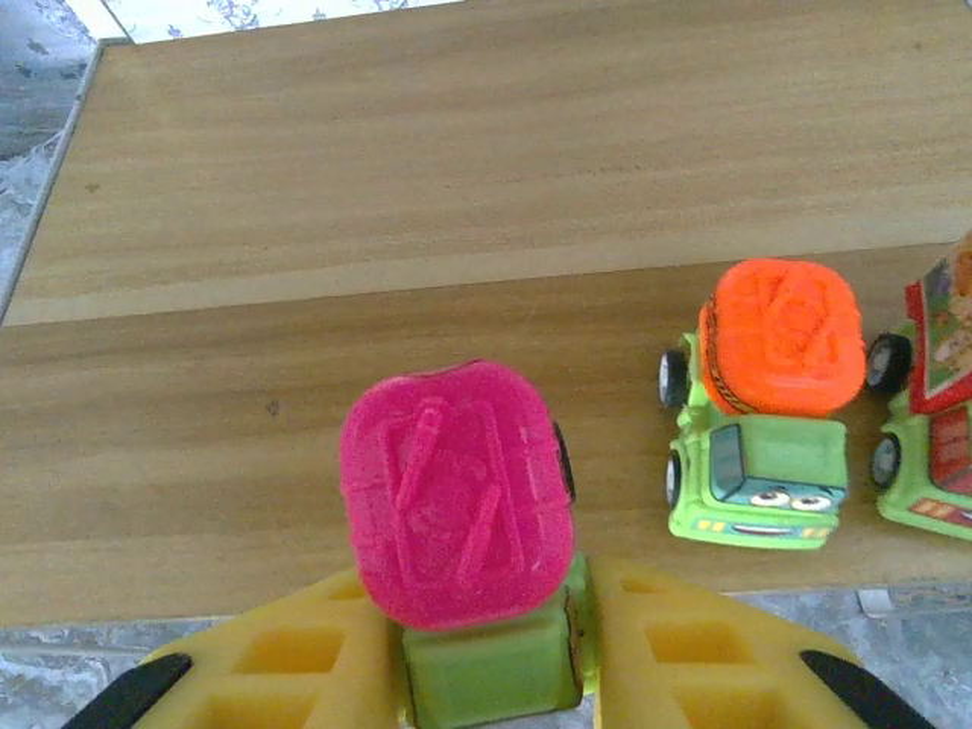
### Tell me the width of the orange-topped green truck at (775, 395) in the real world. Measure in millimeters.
about 36mm

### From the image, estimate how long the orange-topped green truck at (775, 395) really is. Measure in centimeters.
about 5.4cm

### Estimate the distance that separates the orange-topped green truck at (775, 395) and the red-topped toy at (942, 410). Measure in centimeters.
about 3.5cm

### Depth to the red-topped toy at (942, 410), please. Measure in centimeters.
about 10.7cm

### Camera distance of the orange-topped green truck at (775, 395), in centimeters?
about 9.9cm

